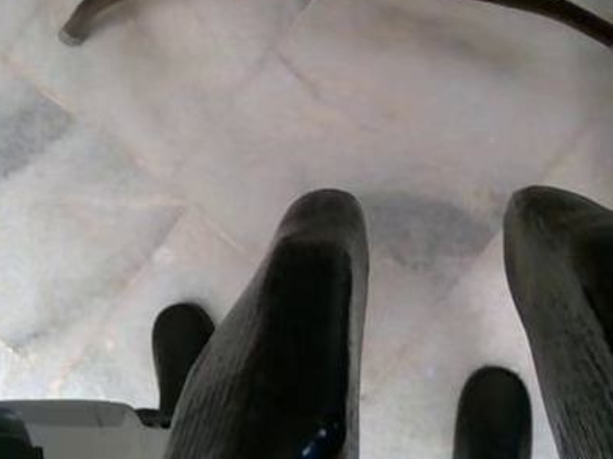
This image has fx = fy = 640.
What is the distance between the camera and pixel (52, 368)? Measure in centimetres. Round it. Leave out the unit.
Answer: 73
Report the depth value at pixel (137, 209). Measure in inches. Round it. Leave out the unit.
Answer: 28
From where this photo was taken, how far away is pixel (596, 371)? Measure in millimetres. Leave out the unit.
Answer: 65
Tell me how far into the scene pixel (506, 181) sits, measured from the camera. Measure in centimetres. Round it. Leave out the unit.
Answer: 64
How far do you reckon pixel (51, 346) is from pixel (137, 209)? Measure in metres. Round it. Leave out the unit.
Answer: 0.17
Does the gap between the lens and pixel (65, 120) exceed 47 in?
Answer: nope
